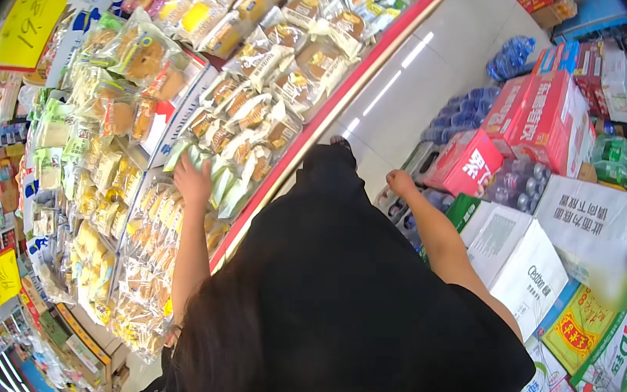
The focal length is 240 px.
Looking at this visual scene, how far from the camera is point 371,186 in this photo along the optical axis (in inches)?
52.92

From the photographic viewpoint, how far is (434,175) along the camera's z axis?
0.803m

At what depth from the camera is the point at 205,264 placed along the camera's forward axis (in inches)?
16.47

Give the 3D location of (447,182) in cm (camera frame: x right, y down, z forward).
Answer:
(45.4, -5.0, 71.4)

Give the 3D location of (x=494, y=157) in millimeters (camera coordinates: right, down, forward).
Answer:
(668, -149, 685)

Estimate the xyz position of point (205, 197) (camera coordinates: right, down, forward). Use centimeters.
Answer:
(-23.2, 0.2, 47.4)

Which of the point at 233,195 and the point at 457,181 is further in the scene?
the point at 457,181

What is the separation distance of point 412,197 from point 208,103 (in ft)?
1.727

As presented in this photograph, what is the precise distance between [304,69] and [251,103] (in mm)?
155

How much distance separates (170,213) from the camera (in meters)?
0.515

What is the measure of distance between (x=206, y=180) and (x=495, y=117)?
40.78 inches

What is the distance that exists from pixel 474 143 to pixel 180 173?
915 mm

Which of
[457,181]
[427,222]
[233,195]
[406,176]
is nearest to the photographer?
[427,222]

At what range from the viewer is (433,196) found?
78.2cm

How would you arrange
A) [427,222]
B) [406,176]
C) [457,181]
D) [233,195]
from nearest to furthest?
[427,222]
[233,195]
[406,176]
[457,181]

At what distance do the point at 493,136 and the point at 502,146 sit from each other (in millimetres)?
56

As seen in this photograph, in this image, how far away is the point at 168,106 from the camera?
491mm

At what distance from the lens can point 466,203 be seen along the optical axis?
58.5 centimetres

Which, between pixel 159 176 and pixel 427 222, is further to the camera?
pixel 159 176

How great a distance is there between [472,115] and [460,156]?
367 millimetres

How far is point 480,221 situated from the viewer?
48.4 centimetres

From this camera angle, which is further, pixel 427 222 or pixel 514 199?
pixel 514 199

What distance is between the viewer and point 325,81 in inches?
19.63
